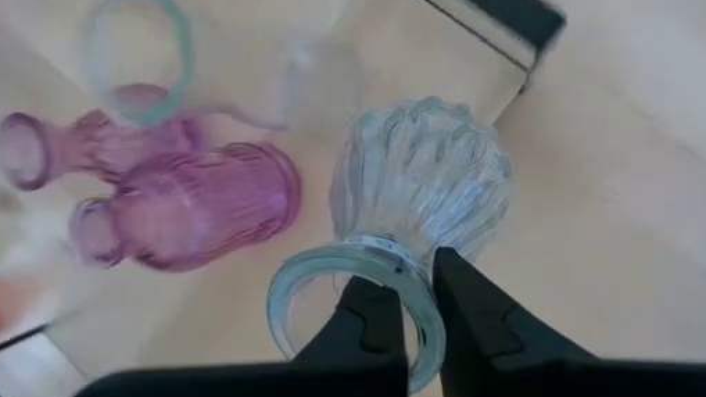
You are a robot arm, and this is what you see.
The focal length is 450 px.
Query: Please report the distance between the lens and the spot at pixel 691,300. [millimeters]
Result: Roughly 268 mm
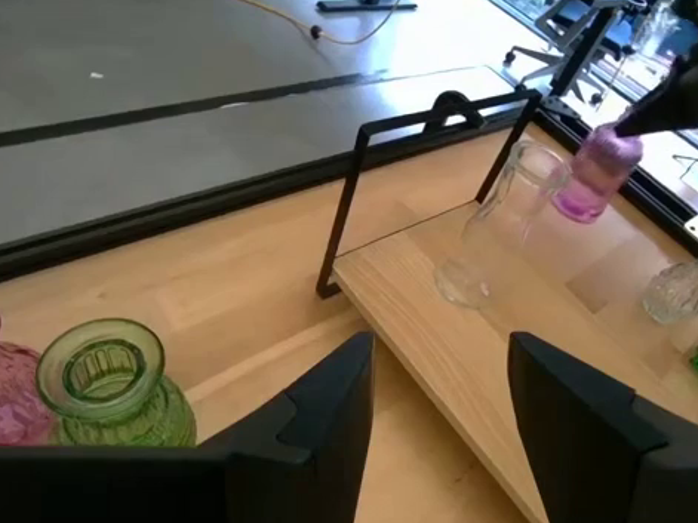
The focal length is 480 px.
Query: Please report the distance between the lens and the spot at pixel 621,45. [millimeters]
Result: Roughly 2260 mm
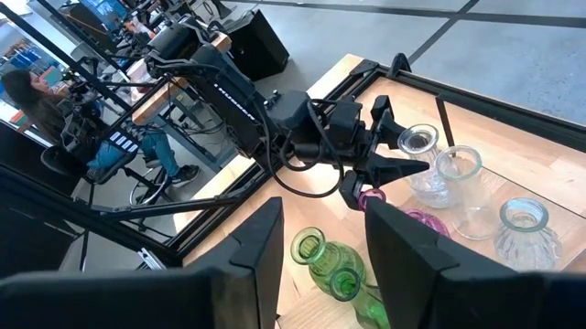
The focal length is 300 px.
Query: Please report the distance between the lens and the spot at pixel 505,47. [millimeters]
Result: Roughly 1648 mm
